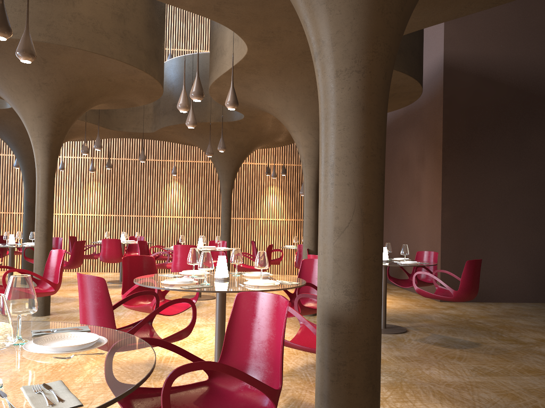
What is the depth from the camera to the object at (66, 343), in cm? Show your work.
Edge pixels: (32, 340), (101, 337)
True span across the line of sight ≈ 29.2 cm
Apparent span = √((101 - 32)² + (340 - 337)²) = 69 px
Focal length ≈ 470 px
Depth = focal length · true span / apparent span = 470 · 29.2 / 69 = 198.9 cm
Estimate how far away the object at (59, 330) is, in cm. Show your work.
Edge pixels: (31, 334), (89, 328)
True span across the line of sight ≈ 28.1 cm
Apparent span = √((89 - 31)² + (334 - 328)²) = 58 px
Depth = focal length · true span / apparent span = 470 · 28.1 / 58 = 227.7 cm
